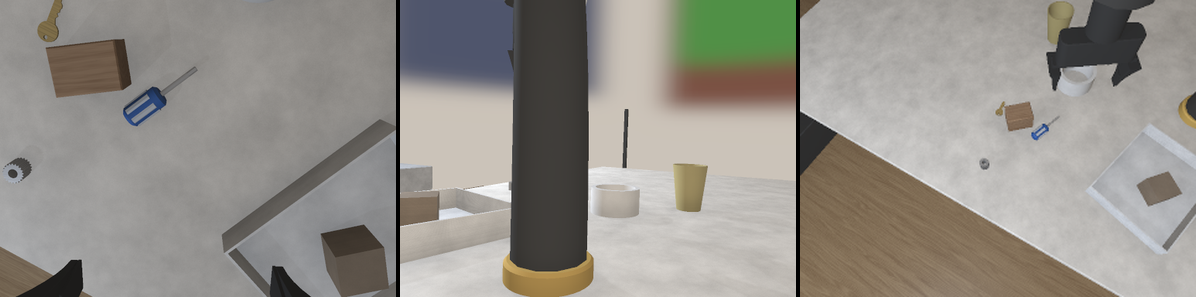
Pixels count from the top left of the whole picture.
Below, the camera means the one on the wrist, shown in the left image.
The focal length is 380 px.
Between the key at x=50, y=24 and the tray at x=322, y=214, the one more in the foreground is the key.
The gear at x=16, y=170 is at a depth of 395 mm.
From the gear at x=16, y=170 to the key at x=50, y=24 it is 151 mm.
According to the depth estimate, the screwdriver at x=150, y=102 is 372 mm from the camera.
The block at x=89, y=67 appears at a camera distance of 338 mm.
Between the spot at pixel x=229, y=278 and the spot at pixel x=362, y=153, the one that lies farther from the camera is the spot at pixel x=229, y=278.
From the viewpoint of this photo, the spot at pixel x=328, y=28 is 375 mm away.
